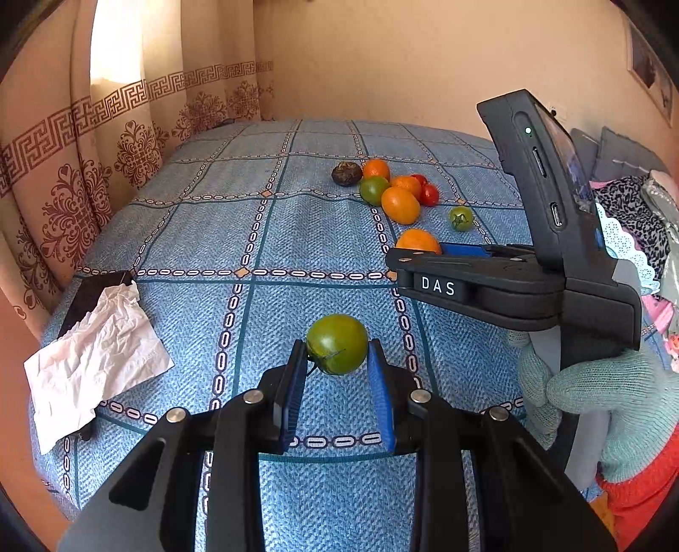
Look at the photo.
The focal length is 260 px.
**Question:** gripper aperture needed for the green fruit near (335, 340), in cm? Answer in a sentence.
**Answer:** The span of the green fruit near (335, 340) from edge to edge is 2.7cm.

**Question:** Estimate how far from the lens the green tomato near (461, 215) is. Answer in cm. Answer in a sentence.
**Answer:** The camera sees the green tomato near (461, 215) at a depth of 25.3cm.

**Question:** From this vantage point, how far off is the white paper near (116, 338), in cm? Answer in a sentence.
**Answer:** The white paper near (116, 338) sits 14.0cm from the camera.

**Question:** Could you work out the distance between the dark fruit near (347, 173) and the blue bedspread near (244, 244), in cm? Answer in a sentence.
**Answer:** The blue bedspread near (244, 244) lies at a distance from the dark fruit near (347, 173) of about 15.9cm.

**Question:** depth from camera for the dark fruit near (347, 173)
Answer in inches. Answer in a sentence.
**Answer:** The dark fruit near (347, 173) appears at a camera distance of 12.1in.

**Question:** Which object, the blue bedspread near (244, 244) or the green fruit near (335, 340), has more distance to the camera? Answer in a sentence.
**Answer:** Of the blue bedspread near (244, 244) and the green fruit near (335, 340), the one with the larger depth is the blue bedspread.

